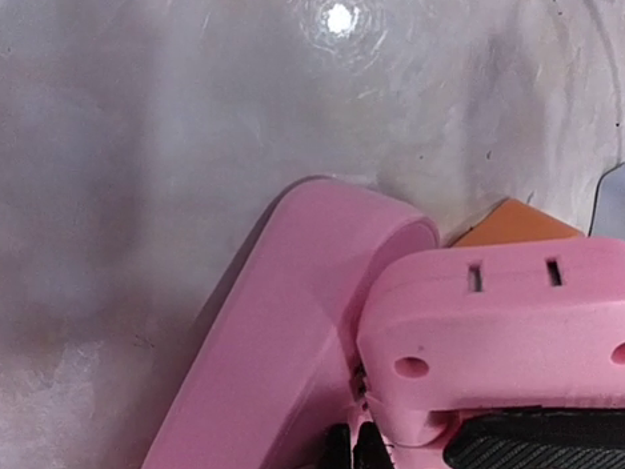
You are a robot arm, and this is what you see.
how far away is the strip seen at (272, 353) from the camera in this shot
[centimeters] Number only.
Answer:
8.8
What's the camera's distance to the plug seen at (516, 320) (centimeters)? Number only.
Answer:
6.5
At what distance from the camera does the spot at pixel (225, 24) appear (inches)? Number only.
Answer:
3.4
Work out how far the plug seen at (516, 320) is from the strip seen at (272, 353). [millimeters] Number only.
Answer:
46
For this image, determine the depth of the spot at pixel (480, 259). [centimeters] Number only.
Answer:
7.5
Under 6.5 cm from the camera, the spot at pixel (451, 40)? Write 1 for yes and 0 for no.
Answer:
0
